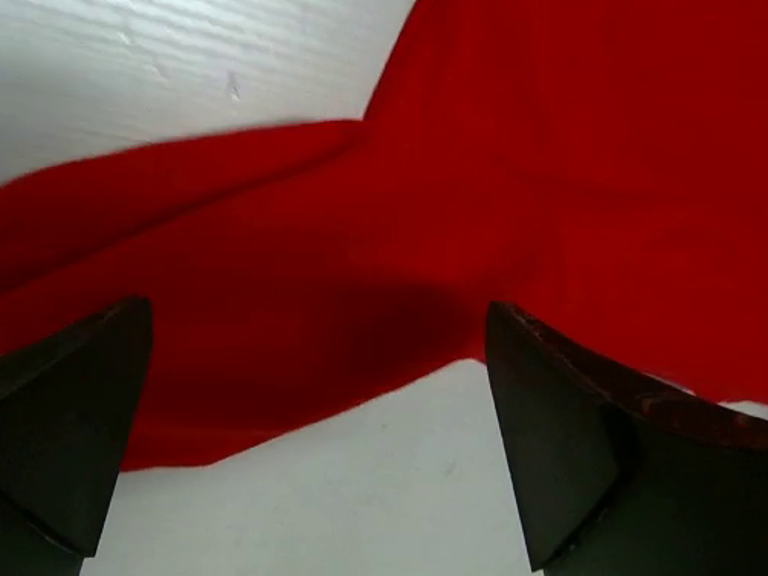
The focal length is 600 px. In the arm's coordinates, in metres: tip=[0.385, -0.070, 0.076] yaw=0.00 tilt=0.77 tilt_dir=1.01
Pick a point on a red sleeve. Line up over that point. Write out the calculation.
Red sleeve: pixel (243, 242)
Going straight down, the gripper lands at: (253, 266)
Error right in the image ≈ -0.003 m
Error up in the image ≈ 0.008 m
Image right, in the arm's axes = (cos(yaw), sin(yaw)) = (cos(0.00), sin(0.00)) = (1.000, 0.000)
Image up, in the arm's axes = (-sin(yaw), cos(yaw)) = (0.000, 1.000)
Move = error right × image right + error up × image up = -0.003 × (1.000, 0.000) + 0.008 × (0.000, 1.000) = (-0.003, 0.008) m
Target = tip + move = (0.385, -0.070) + (-0.003, 0.008) = (0.382, -0.062) m
Length of the move = √((-0.003)² + 0.008²) = 0.009 m
Lined up already (within 0.02 m)? 0.009 < 0.02, so yes
